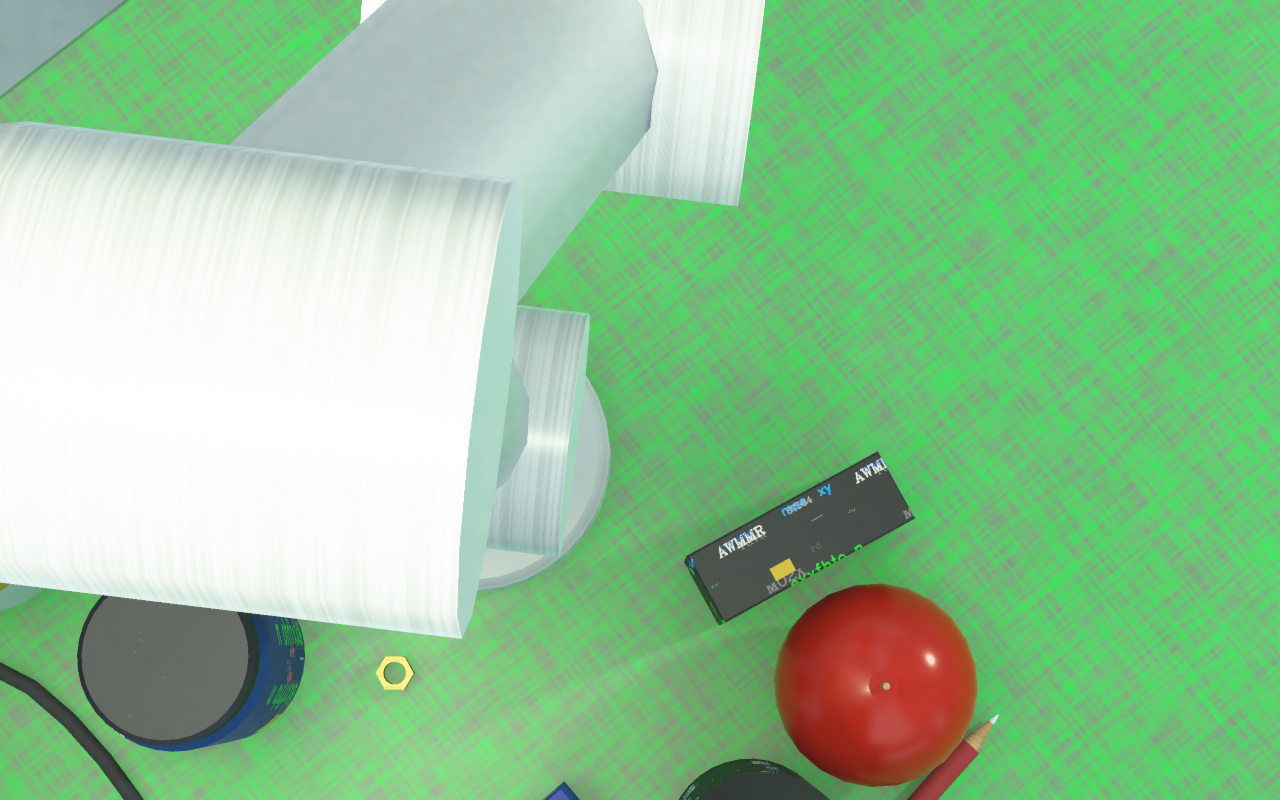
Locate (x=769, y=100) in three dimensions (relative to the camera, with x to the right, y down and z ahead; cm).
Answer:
(5.2, -12.0, 102.0)

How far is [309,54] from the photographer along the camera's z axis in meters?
1.022

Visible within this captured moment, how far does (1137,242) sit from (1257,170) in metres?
0.057

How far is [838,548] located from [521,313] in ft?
0.592

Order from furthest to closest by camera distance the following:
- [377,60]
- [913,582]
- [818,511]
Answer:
[913,582]
[818,511]
[377,60]

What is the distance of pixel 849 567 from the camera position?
1001 millimetres

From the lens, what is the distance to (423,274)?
1.342 ft

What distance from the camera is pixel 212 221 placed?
16.23 inches

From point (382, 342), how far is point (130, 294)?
0.041 meters

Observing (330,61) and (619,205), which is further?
(619,205)

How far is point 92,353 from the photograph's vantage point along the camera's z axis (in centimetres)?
40.4

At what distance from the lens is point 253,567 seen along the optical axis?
418mm

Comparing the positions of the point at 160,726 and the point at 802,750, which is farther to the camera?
the point at 802,750

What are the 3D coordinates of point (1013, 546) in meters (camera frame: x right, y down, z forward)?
(0.148, 0.058, 1.002)

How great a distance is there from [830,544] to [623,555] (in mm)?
102

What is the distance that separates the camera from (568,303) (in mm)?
1012

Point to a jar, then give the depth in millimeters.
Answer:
(187, 671), 880 millimeters

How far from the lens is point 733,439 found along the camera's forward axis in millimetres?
1006
